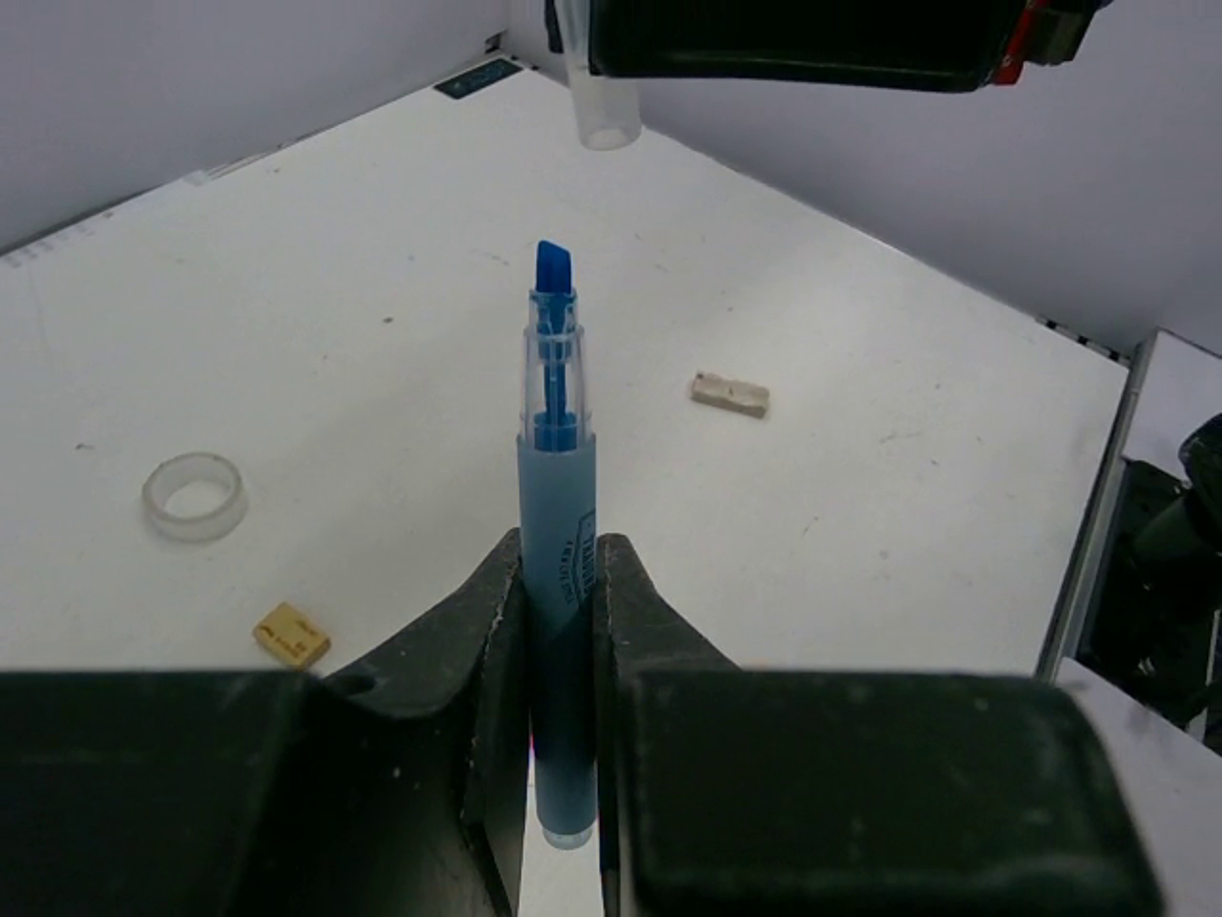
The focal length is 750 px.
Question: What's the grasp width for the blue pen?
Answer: 1.1 centimeters

